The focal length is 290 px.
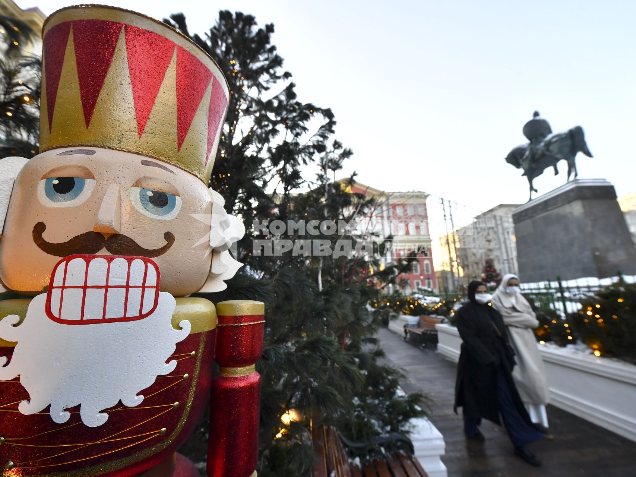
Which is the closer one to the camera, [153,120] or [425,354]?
[153,120]

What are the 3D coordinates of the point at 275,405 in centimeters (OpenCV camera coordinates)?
(-23, 91, 157)

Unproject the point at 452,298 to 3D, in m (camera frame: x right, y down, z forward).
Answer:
(4.77, 2.13, 9.88)

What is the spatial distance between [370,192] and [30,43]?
19.0 feet

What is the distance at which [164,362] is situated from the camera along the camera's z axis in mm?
815

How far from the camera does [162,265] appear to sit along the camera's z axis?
0.96 metres

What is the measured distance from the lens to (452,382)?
17.5 feet

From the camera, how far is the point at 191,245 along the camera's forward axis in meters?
1.02

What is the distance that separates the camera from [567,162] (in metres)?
8.43

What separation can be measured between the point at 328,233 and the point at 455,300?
315 inches

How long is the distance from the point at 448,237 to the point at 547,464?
9.85 m

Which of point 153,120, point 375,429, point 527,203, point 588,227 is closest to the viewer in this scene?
point 153,120

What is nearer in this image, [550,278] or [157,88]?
[157,88]

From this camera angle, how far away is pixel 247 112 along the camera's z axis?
2365 mm

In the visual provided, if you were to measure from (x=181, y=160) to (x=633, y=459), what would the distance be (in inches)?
187

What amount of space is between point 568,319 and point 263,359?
5210 mm

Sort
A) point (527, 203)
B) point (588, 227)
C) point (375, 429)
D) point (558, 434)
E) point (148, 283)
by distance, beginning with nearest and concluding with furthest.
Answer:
point (148, 283), point (375, 429), point (558, 434), point (588, 227), point (527, 203)

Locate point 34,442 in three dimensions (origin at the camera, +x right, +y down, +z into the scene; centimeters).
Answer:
(-69, 50, 72)

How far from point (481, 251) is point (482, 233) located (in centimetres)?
207

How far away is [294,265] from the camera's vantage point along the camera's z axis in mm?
2692

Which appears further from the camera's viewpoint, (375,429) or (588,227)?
(588,227)

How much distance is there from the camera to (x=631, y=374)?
3153 mm

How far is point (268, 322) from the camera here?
2339 mm
